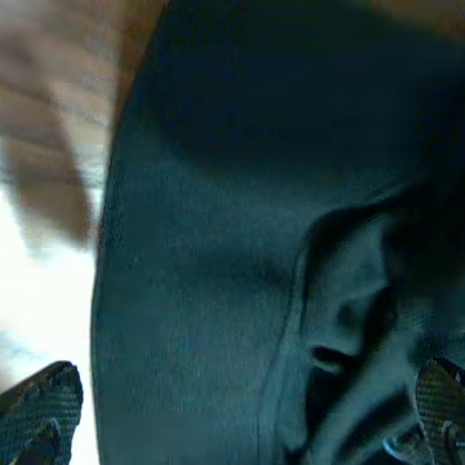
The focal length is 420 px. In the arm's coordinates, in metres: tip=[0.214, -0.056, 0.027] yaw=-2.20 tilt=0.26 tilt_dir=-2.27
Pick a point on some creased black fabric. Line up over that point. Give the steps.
Creased black fabric: at (353, 194)
Spot straight below the gripper: (215, 284)
Offset right in the picture ~ 0.043 m
Offset up in the picture ~ 0.026 m
Picture right, in the arm's axes = (cos(yaw), sin(yaw)) = (cos(-2.20), sin(-2.20)) = (-0.589, -0.808)
Picture up, in the arm's axes = (-sin(yaw), cos(yaw)) = (0.808, -0.589)
Move = offset right * picture right + offset up * picture up = 0.043 * (-0.589, -0.808) + 0.026 * (0.808, -0.589) = (-0.004, -0.050) m
New position = tip + move = (0.214, -0.056) + (-0.004, -0.050) = (0.210, -0.106) m
Distance to move = sqrt((-0.004)**2 + (-0.050)**2) = 0.050 m
Lined up to begin with (within 0.02 m)? 0.050 >= 0.02, so no
